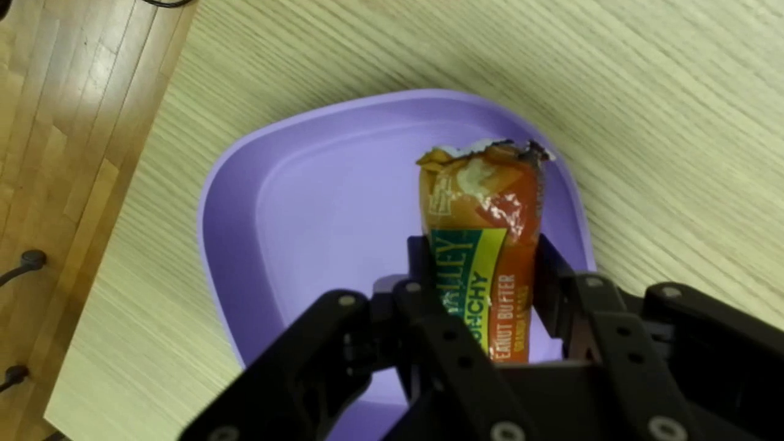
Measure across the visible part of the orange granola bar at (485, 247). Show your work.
Real span ≈ 3.5 cm
Opposite edges: (428, 241), (535, 253)
Span in pixels = √((535 − 428)² + (253 − 241)²) = 108 px
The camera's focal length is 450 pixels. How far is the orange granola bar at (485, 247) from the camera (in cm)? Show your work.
Distance from the camera = focal length × real span / span in pixels = 450 × 3.5 / 108 = 14.6 cm
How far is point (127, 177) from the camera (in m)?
1.231
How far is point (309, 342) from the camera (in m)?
0.102
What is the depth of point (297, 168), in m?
0.229
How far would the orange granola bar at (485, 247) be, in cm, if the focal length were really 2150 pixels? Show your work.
Distance from the camera = focal length × real span / span in pixels = 2150 × 3.5 / 108 = 69.7 cm
